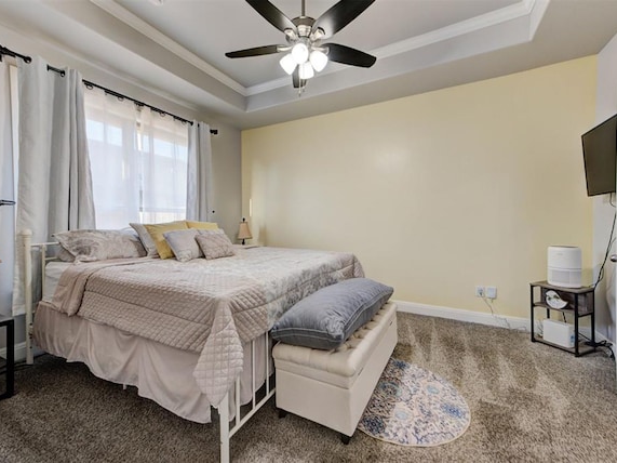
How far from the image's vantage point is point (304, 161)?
4226 mm

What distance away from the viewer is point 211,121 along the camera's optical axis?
4160mm

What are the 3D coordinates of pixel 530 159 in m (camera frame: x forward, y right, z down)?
(2.92, 2.21, -0.72)

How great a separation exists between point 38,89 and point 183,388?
2570 mm

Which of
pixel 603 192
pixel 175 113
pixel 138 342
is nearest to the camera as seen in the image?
pixel 138 342

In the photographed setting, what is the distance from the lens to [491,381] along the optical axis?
2005mm

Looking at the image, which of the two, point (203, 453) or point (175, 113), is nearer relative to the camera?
point (203, 453)

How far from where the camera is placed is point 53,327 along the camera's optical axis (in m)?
2.07

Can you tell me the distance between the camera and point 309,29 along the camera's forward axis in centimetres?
189

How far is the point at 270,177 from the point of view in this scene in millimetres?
4525

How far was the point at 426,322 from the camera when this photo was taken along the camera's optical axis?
315 cm

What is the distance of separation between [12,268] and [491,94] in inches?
184

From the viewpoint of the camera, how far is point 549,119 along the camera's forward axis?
284cm

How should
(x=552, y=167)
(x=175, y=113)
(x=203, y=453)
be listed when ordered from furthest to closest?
(x=175, y=113) → (x=552, y=167) → (x=203, y=453)

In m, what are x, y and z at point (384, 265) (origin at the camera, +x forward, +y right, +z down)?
(3.69, 0.96, 0.43)

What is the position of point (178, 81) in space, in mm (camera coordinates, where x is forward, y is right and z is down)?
(3072, -1405, -1619)

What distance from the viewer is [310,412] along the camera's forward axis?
4.90ft

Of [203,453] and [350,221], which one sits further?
[350,221]

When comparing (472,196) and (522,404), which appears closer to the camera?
(522,404)

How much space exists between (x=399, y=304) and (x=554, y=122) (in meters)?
2.43

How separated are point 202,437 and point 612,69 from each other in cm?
399

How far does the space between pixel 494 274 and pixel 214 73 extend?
12.7ft

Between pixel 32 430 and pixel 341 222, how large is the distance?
3.35 meters
